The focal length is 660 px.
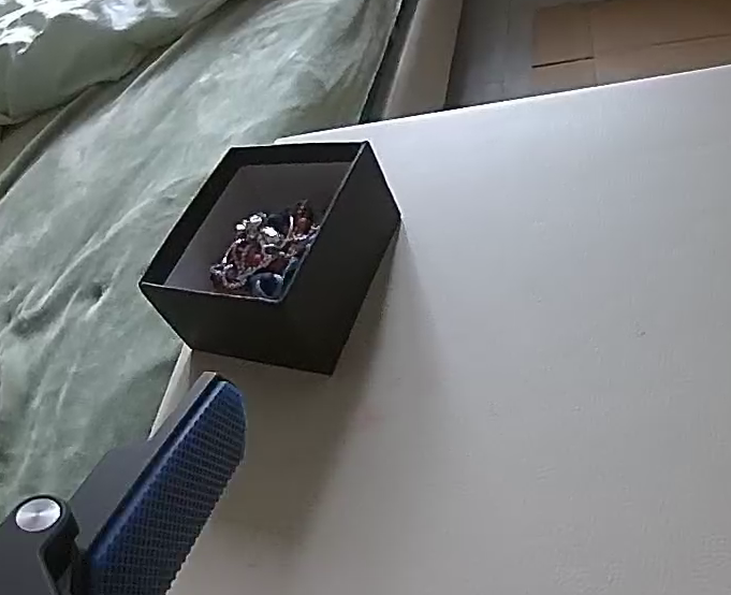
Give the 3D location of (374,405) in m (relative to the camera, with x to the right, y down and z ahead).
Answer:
(0.003, 0.052, 0.320)

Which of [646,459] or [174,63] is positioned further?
[174,63]

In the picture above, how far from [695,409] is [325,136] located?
334 millimetres

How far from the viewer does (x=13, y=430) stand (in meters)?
0.412

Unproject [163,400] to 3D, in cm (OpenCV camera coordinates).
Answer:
(-12.0, 6.2, 37.4)

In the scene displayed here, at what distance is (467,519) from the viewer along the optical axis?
263 millimetres

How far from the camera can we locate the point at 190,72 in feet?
2.238

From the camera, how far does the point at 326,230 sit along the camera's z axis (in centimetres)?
32.9

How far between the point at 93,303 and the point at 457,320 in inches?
11.31

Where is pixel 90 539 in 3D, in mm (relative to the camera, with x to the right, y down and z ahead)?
(-37, 32, 77)

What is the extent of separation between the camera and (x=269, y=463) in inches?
12.59

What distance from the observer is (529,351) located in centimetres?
30.4

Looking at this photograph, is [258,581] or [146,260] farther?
[146,260]

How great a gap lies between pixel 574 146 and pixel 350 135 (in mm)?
172

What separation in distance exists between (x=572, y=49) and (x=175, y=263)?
1.095 meters

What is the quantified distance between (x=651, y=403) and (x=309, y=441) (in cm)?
16.1

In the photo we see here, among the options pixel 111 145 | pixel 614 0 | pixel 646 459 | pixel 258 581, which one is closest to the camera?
pixel 646 459

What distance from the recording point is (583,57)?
1.178 m

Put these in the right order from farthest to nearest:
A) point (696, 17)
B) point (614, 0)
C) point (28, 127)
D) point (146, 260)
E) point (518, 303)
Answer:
1. point (614, 0)
2. point (696, 17)
3. point (28, 127)
4. point (146, 260)
5. point (518, 303)

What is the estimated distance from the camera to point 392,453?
11.73 inches

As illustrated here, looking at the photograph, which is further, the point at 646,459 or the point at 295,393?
the point at 295,393

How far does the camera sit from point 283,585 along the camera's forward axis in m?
0.273

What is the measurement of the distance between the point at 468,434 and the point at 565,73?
1057 millimetres
